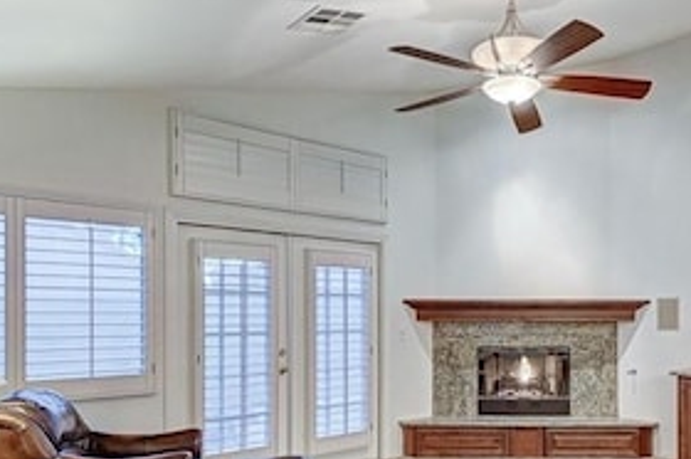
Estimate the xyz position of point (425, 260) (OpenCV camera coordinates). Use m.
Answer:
(0.83, 0.32, 6.93)

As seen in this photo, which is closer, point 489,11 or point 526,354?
point 489,11

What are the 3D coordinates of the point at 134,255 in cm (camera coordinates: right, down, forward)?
(-144, 21, 527)

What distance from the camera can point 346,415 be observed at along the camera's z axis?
20.4 feet

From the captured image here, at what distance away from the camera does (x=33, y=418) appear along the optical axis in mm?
3749

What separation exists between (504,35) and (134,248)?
297cm

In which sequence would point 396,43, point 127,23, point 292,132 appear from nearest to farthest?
point 127,23 < point 396,43 < point 292,132

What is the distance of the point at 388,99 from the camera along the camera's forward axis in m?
6.76

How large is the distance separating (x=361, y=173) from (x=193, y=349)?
2197 millimetres

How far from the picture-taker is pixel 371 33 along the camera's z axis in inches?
184

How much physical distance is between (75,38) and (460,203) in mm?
3905

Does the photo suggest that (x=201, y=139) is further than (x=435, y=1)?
Yes

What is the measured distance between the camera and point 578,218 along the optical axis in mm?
6452

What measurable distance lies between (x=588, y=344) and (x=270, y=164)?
328cm

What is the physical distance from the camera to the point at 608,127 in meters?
6.38

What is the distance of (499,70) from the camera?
391 cm

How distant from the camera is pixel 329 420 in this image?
610cm

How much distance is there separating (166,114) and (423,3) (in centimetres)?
218

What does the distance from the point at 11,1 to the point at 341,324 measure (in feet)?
12.1

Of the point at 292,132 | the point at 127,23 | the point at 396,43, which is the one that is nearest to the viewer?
the point at 127,23

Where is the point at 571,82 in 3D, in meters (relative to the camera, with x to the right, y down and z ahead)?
(1.28, -0.82, 3.90)

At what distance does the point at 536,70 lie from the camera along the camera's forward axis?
386 cm

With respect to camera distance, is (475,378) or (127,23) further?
(475,378)
